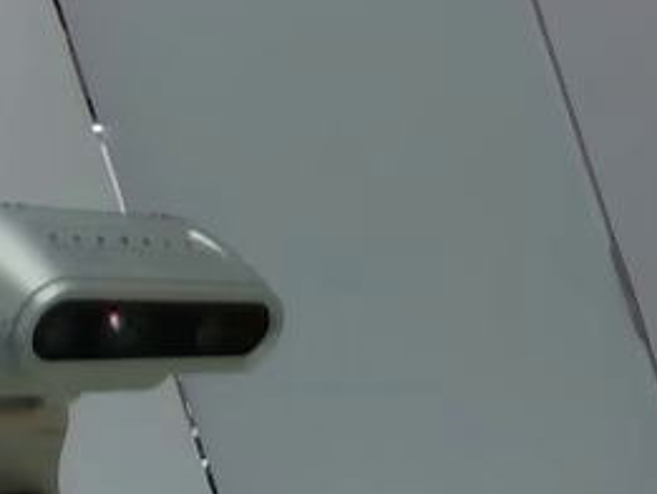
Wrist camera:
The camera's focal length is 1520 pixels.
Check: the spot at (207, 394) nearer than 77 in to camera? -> yep
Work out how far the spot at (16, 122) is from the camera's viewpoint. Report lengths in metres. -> Maybe 0.997 m.
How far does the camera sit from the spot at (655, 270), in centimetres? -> About 70.0 cm from the camera.
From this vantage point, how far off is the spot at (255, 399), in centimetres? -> It's 96.1 cm away.
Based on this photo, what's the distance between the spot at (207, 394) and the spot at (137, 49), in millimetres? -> About 229 mm, straight-line.
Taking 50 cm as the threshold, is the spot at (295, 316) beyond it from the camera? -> yep
